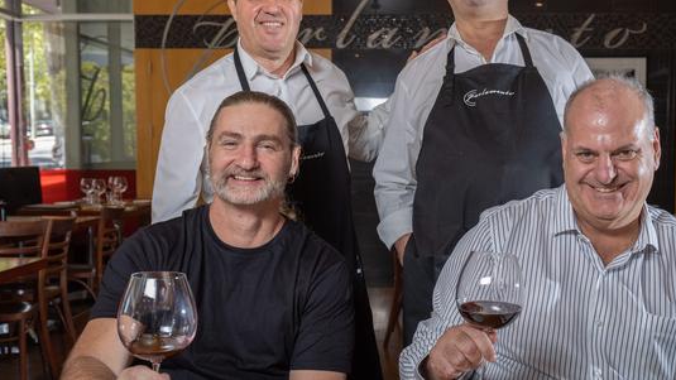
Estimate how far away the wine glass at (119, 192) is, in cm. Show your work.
Endpoints: (118, 176), (118, 205)
Physical size ~ 24.2 cm
Apparent size = 205 - 176 = 29 px
Focal length ~ 760 px
Depth = focal length * physical size / apparent size = 760 * 24.2 / 29 = 634.2 cm
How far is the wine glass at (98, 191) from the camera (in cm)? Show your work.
Endpoints: (99, 178), (98, 204)
Physical size ~ 21.9 cm
Apparent size = sqrt((99 - 98)**2 + (204 - 178)**2) = 26 px
Depth = focal length * physical size / apparent size = 760 * 21.9 / 26 = 640.2 cm
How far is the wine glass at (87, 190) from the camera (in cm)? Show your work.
Endpoints: (87, 177), (87, 203)
Physical size ~ 22.0 cm
Apparent size = 203 - 177 = 26 px
Depth = focal length * physical size / apparent size = 760 * 22.0 / 26 = 643.1 cm
